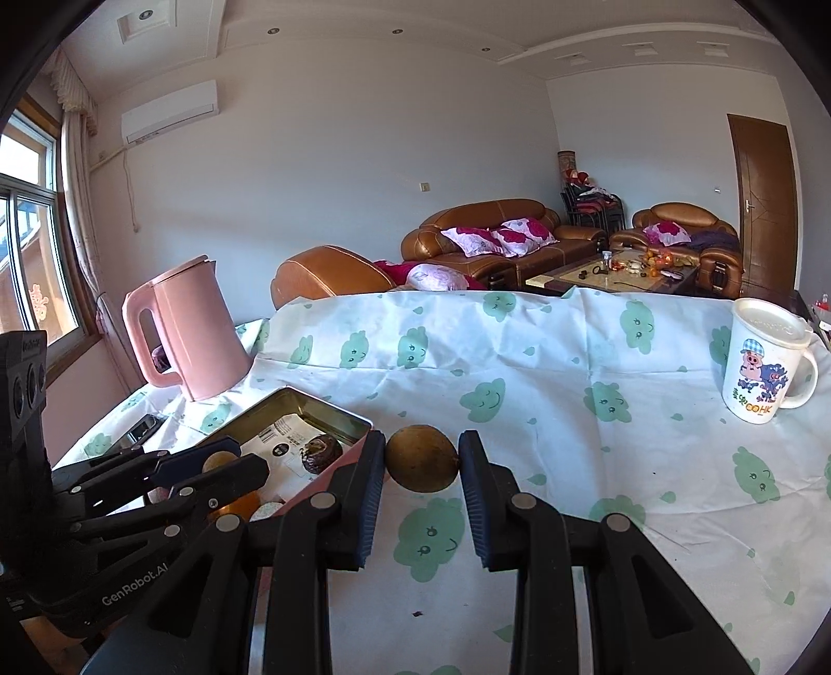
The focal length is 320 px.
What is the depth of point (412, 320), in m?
0.432
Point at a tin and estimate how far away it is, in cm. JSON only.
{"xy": [333, 410], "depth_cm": 27.7}
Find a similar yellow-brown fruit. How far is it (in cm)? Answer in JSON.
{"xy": [422, 462], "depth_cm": 10.8}
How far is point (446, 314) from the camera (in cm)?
41.3
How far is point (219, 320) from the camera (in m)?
0.440
